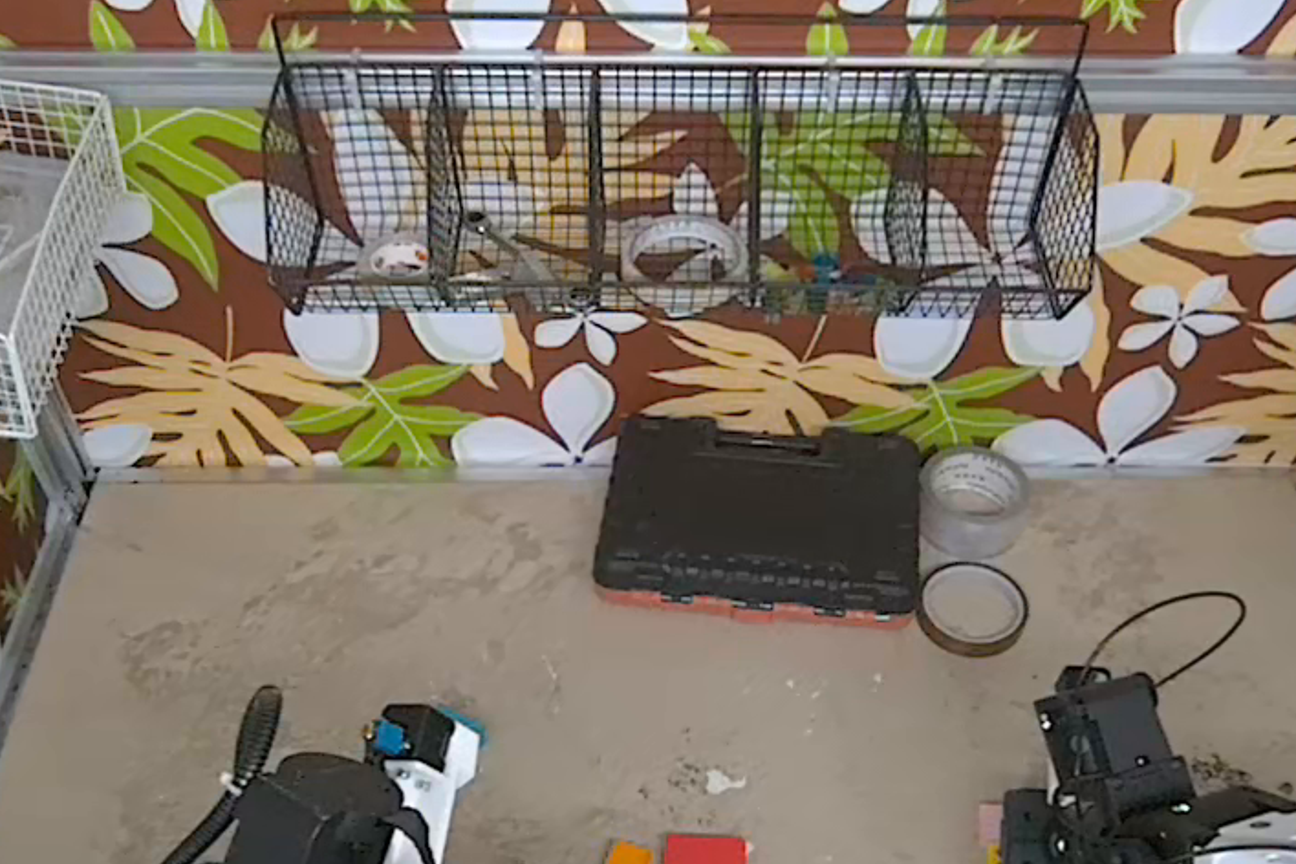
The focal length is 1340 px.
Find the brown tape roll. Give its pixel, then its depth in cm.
(965, 608), 112.0 cm
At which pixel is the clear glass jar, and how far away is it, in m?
(969, 500), 1.202 m
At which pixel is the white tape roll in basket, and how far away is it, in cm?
(665, 244), 99.8 cm
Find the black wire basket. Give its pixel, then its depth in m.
(487, 162), 0.991 m
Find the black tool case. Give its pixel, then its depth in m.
(698, 515), 1.149 m
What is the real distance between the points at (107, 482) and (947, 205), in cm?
79.2
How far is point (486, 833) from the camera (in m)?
0.998
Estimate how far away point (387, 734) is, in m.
0.663
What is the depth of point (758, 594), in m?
1.086
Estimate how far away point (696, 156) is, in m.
0.980
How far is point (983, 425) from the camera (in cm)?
123.1
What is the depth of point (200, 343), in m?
1.150
